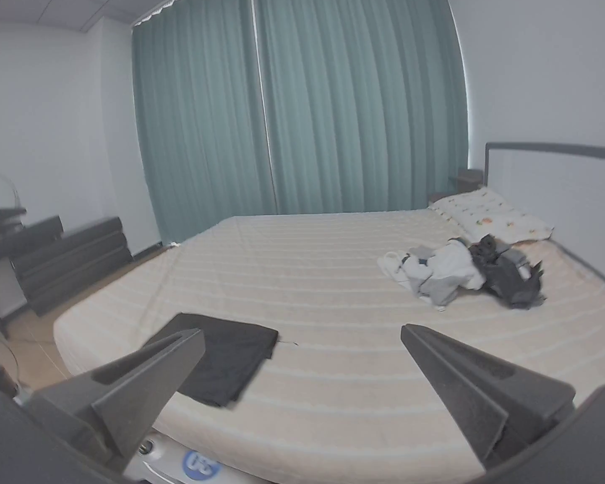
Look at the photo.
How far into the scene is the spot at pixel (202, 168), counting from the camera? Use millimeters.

Approximately 1975 millimeters.

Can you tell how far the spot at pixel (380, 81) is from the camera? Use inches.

About 56.8 inches from the camera.

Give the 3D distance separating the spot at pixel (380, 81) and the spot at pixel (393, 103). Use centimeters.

Somewhere around 21.5 centimeters.

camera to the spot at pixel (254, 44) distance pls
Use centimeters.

I'd say 150.6 centimeters.

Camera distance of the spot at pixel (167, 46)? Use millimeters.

The spot at pixel (167, 46) sits about 1613 millimeters away.

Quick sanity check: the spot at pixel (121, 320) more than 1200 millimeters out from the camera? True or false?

False

